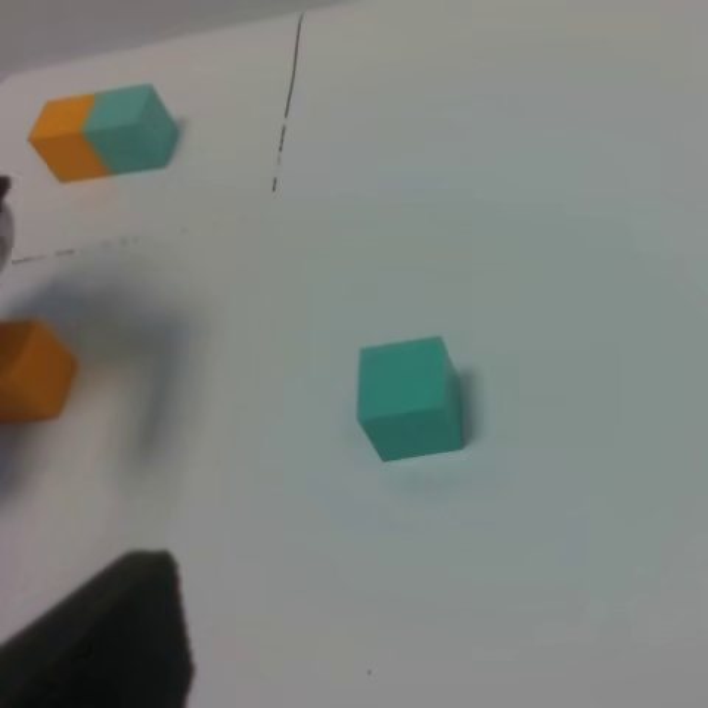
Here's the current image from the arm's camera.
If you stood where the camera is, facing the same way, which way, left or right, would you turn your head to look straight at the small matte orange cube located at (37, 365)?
left
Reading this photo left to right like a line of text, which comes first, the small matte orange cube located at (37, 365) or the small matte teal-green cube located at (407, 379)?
the small matte orange cube
